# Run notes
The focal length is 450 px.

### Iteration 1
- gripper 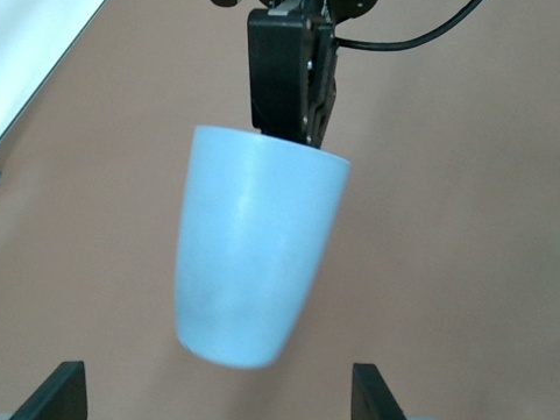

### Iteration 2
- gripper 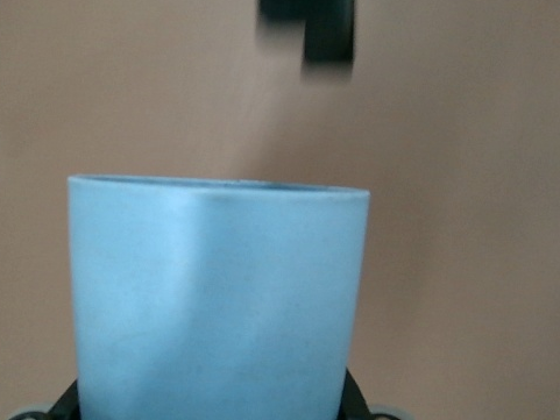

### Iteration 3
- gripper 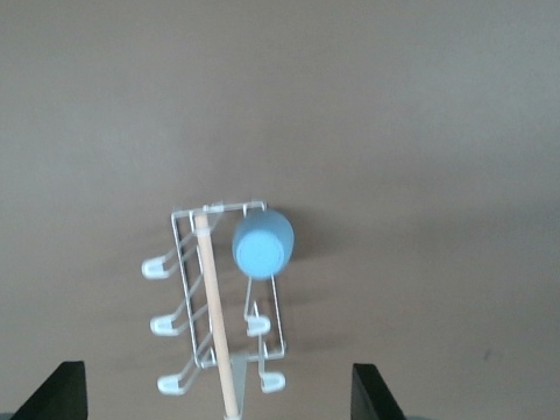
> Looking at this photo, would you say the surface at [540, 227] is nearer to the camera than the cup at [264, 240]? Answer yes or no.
no
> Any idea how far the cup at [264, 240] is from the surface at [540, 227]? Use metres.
0.421
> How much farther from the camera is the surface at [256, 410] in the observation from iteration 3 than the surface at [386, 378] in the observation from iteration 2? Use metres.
0.138
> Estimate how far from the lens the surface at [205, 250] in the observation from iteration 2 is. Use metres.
0.087
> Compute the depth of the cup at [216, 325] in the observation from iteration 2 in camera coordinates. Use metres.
0.093
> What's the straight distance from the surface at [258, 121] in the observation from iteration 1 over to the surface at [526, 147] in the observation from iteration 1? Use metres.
0.643
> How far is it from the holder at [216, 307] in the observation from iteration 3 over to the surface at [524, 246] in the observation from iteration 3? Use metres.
0.456
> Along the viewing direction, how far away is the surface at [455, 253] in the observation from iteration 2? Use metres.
0.569
